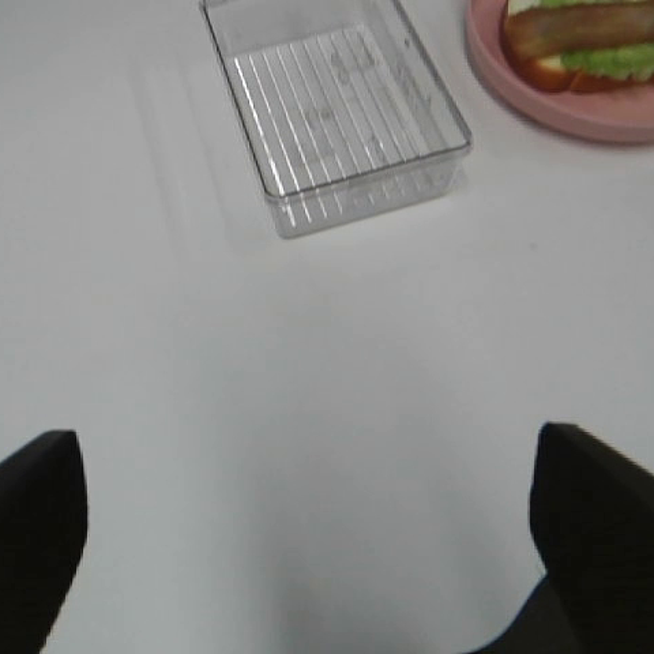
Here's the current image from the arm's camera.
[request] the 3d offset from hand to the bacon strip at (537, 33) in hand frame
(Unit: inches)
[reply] right by 6.6, up by 3.0, forward by 16.0
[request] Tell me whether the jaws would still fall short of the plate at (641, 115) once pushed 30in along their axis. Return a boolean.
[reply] False
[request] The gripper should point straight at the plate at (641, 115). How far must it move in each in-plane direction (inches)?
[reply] right by 9.3, up by 0.9
